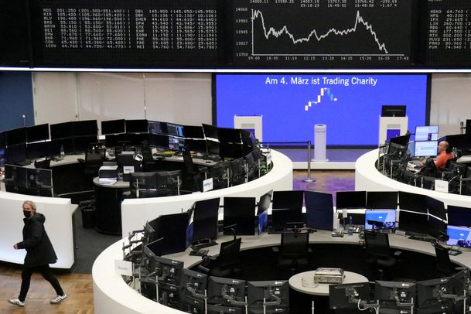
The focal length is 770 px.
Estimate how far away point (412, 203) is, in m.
9.539
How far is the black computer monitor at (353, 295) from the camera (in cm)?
707.0
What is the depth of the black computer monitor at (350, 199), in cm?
964.8
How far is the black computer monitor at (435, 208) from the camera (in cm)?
932.0
